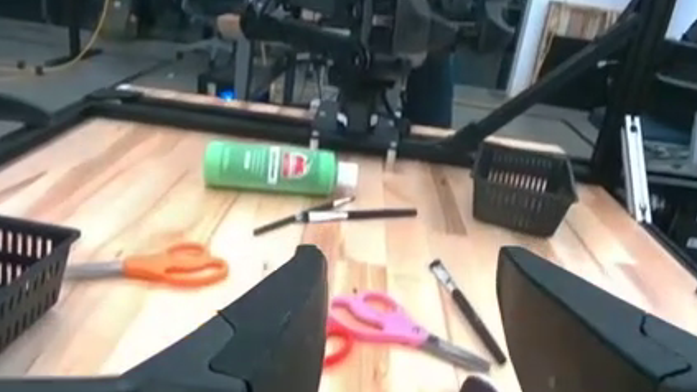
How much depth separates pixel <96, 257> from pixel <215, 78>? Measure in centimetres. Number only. 202.2
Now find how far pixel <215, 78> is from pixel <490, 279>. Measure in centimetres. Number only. 220.1
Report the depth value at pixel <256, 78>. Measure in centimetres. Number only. 211.8
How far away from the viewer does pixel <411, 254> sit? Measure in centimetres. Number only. 49.9
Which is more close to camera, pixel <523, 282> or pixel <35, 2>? pixel <523, 282>
